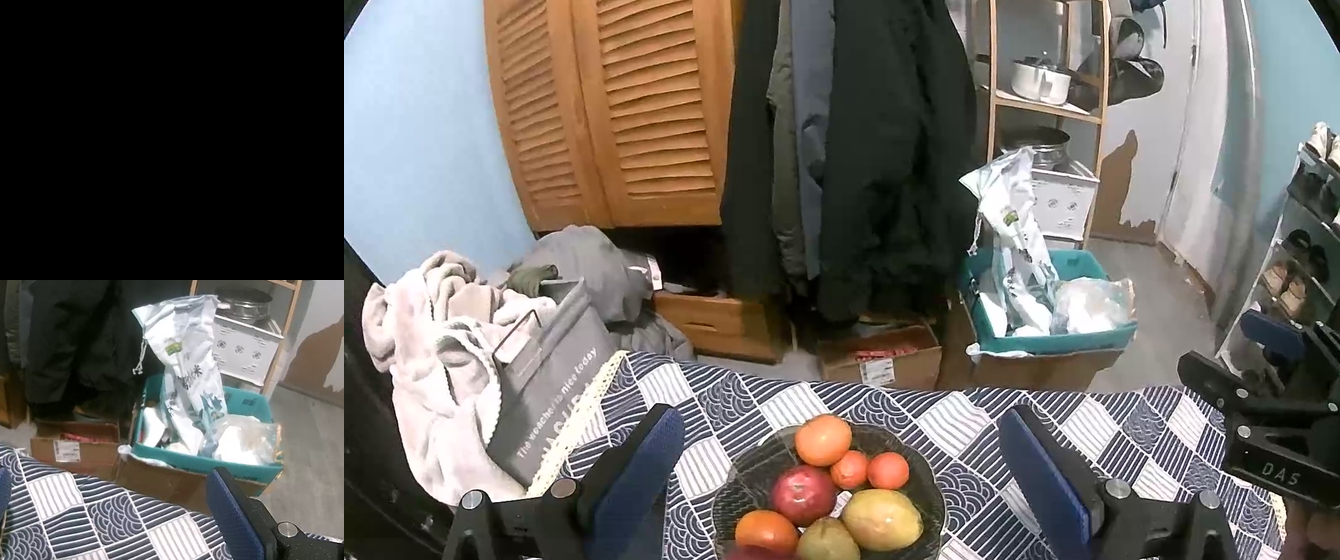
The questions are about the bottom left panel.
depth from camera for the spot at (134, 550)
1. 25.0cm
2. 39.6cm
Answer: 2
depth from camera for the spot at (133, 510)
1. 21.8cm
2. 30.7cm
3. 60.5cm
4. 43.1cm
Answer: 4
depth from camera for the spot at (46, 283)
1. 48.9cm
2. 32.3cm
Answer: 1
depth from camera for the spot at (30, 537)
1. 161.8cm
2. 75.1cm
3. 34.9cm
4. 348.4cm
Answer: 3
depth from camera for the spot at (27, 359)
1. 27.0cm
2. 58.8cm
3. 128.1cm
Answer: 2
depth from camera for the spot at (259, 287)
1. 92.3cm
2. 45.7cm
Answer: 1
